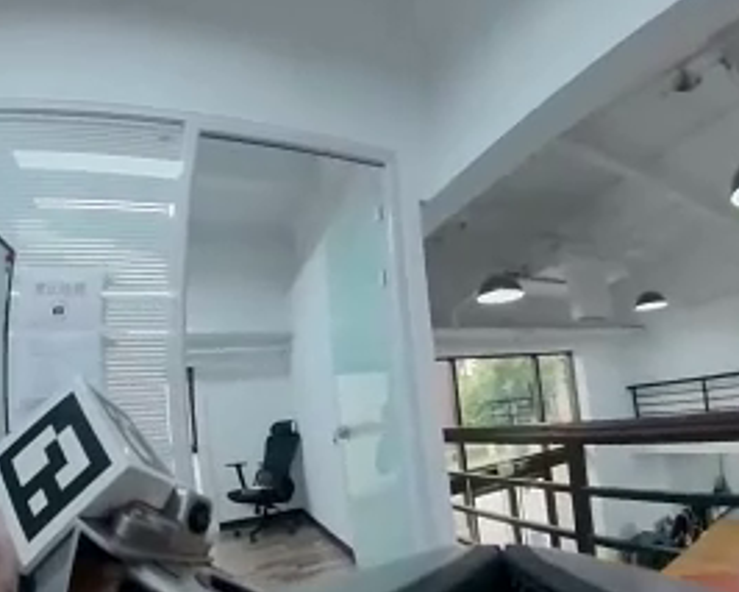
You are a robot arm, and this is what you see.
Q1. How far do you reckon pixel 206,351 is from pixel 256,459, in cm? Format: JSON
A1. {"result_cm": 126.3}

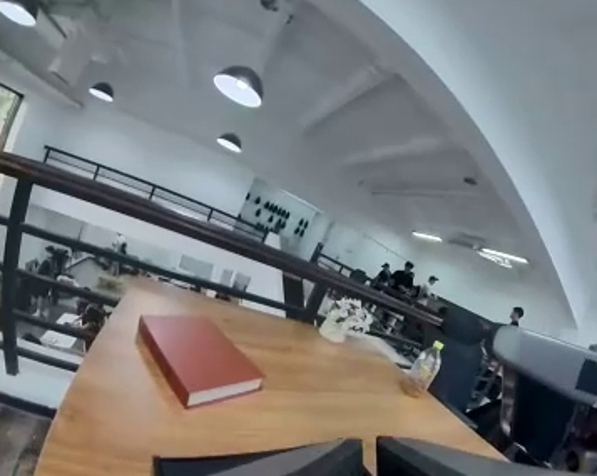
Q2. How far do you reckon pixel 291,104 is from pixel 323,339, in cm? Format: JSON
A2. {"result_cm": 529.5}

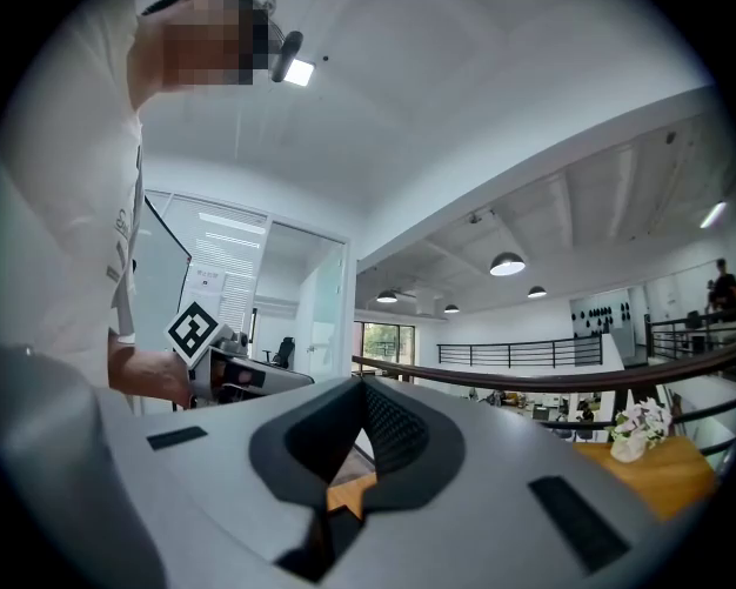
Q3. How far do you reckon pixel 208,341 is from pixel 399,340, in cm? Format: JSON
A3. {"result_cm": 732.4}

